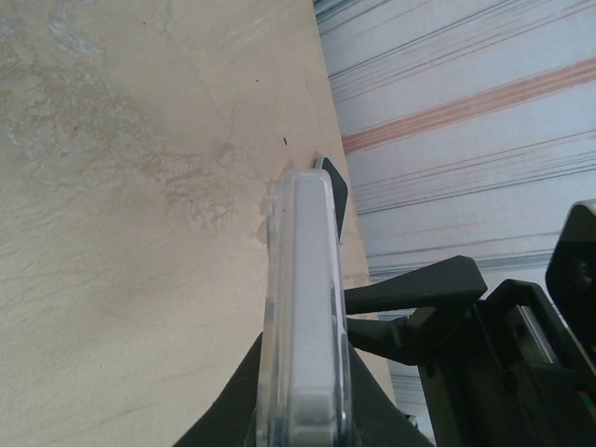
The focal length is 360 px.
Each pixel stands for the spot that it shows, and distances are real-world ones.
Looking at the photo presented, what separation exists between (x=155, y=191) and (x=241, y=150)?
110 mm

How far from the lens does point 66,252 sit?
20.3 centimetres

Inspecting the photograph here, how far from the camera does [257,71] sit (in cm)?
39.2

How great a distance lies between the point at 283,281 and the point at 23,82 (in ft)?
0.71

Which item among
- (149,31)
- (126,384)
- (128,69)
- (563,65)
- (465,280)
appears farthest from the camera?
(563,65)

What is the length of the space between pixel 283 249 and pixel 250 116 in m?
0.31

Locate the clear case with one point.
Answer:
[303, 307]

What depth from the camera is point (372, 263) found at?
61.8cm

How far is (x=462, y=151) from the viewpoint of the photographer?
523 mm

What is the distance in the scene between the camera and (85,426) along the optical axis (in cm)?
19.7

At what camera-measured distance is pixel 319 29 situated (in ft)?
1.98

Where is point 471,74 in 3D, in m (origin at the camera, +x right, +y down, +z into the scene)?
(0.248, -0.206, 0.503)

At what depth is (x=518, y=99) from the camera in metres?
0.48

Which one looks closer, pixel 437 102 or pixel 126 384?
pixel 126 384

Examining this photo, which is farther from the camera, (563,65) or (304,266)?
(563,65)

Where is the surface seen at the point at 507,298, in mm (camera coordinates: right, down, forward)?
(91, 33, 154)

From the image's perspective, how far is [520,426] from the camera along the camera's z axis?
125 mm

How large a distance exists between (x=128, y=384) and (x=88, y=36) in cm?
22.4
